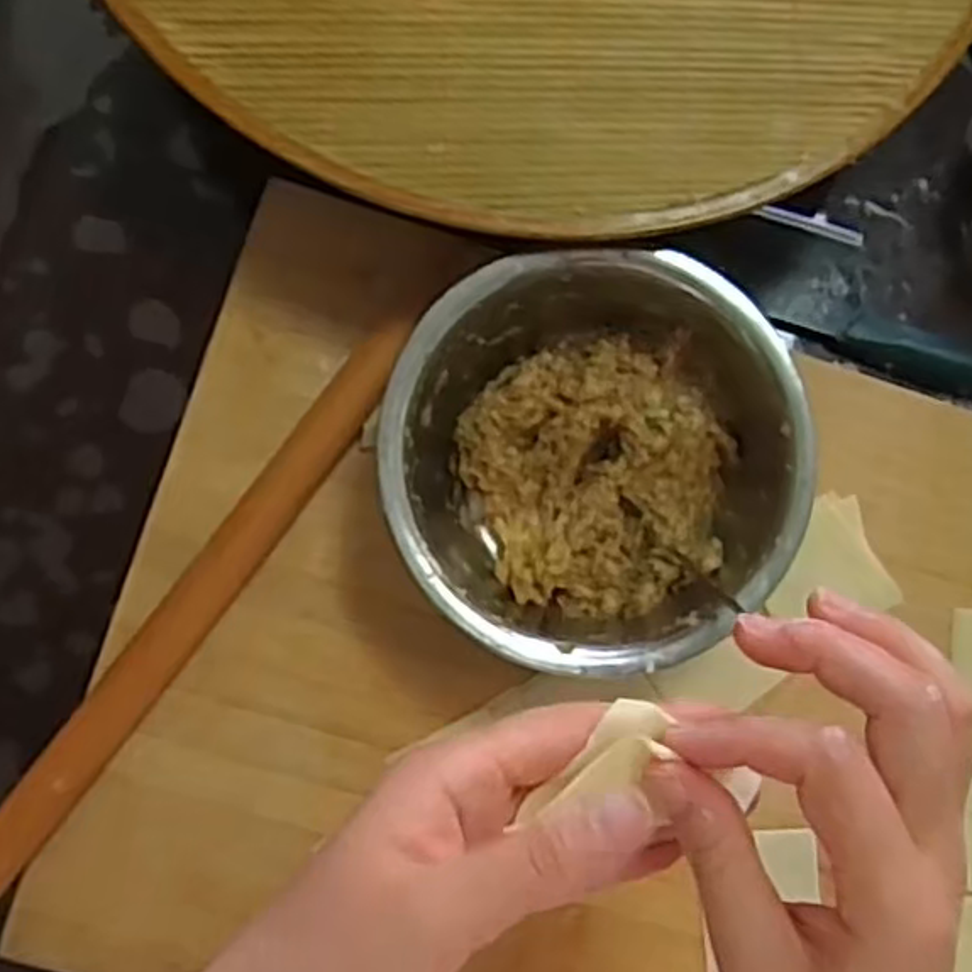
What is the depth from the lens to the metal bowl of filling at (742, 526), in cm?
50.8
